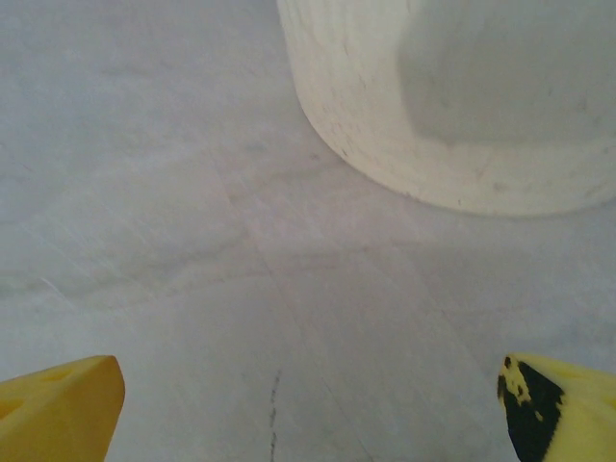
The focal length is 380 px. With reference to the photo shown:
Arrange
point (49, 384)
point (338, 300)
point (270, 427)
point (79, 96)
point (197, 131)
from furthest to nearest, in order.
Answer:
point (79, 96) > point (197, 131) > point (338, 300) > point (270, 427) > point (49, 384)

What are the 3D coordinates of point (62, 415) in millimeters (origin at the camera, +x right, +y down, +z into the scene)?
(-46, 35, 72)

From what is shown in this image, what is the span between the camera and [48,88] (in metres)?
0.248

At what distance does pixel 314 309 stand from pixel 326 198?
0.057 metres

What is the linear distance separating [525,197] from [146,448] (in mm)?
180

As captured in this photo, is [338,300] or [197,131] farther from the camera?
[197,131]

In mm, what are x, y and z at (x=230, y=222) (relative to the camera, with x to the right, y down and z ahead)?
(-36, -5, 187)

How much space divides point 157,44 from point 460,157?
8.79 inches

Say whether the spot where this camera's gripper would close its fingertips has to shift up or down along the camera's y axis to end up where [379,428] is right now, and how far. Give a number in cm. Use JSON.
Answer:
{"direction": "down", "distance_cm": 3.8}

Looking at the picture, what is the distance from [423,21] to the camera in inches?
4.13

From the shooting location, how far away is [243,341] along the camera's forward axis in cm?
16.0

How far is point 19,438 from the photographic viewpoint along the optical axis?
0.062 meters

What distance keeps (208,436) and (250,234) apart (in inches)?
3.44

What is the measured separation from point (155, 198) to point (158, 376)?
90 mm

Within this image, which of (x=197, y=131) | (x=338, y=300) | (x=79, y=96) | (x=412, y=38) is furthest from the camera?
(x=79, y=96)

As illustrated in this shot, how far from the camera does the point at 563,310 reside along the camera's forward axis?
6.06 inches

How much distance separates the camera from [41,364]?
162 millimetres

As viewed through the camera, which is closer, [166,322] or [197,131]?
[166,322]

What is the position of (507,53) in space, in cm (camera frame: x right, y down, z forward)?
(5.5, -4.8, 10.1)

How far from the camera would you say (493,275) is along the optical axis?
163mm

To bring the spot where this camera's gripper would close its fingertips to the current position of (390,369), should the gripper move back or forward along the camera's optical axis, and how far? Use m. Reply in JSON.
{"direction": "forward", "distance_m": 0.057}

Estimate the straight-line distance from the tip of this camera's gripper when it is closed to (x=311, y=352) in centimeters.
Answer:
6.4

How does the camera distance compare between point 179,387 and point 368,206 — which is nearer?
point 179,387

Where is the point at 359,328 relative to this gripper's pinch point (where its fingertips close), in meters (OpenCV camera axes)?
(0.022, 0.005, 0.065)

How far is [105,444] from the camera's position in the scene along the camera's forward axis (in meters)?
0.087

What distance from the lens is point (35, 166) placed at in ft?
0.711

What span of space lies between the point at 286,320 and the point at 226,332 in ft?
0.086
